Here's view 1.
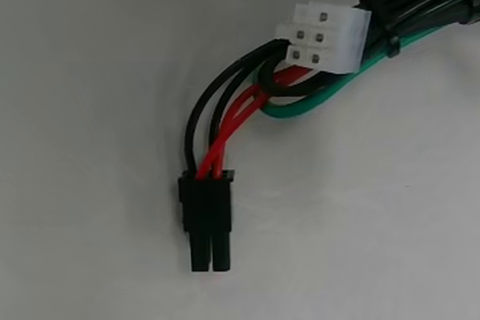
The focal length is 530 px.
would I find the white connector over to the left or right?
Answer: right
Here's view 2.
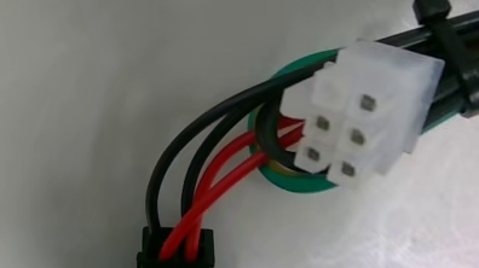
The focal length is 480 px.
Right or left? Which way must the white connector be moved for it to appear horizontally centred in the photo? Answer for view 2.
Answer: left
